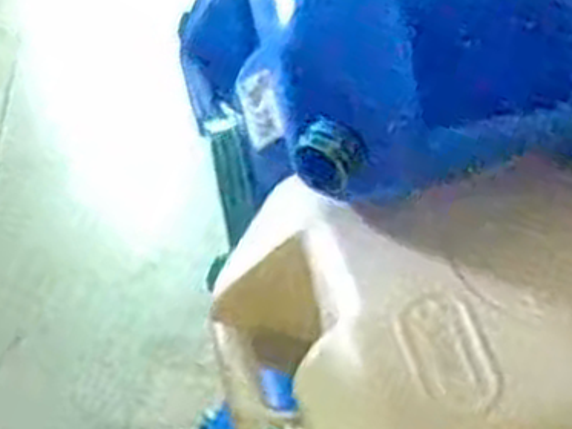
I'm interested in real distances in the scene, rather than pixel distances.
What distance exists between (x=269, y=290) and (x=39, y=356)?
1.037 m

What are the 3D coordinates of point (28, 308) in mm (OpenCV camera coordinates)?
(-384, 141, 1884)

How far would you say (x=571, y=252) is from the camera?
0.739 m

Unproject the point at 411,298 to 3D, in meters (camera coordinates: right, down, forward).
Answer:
(0.075, 0.050, 0.727)

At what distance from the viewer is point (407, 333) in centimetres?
71.1

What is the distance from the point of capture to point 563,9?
2.552ft

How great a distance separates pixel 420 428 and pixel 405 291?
0.300ft

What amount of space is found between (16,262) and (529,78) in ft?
4.354

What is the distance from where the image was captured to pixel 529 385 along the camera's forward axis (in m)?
0.689

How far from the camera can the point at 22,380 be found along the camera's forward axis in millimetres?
1763

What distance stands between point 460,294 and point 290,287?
0.155 m

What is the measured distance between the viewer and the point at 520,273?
738mm

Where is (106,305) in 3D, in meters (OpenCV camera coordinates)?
(-0.274, 0.140, 1.919)

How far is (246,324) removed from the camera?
2.793ft

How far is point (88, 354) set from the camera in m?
1.825

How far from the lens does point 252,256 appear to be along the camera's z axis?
0.867m

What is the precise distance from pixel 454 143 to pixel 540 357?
152 millimetres
